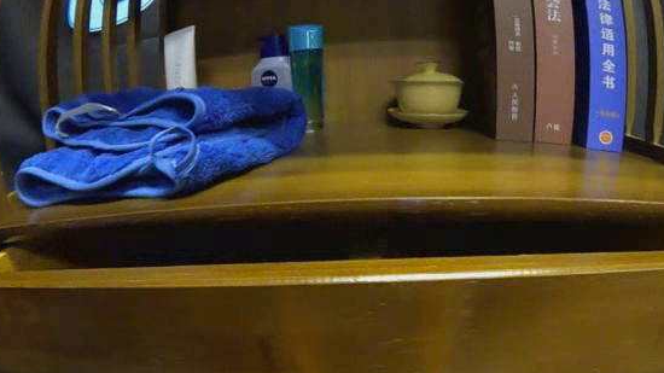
**Is the countertop at pixel (441, 174) further back in the scene than the surface at (482, 205)? Yes or no?**
yes

**how far is the countertop at pixel (441, 174) from the surface at (321, 192) in real life
[cm] Tell me briefly.**
I'd say 6.6 cm.

**What's the depth of the surface at (354, 144) in this frame, in cm? Tell me briefly.**
32.2 cm.

**What's the front-to-back distance from the surface at (657, 275) to the surface at (405, 235), relative to the camera, in cm? Tell me briefly.**
Looks like 7.0 cm.

**What's the as-the-crow-flies distance from the surface at (482, 205) to the surface at (629, 289), in cm? Tell me briefly.**
7.3 cm

**Judging from the image, how far is the surface at (366, 231) from the surface at (657, 275), in cm? Tell me briefly.**
Just about 12.0 cm.

**Can you tell me whether the surface at (629, 289) or the surface at (321, 192) is closer to the camera? Tell me briefly.**
The surface at (629, 289), I think.

**Compute the norm of the vector from the surface at (405, 235) to the surface at (354, 144). [cm] Tell me briefly.**
approx 16.6 cm

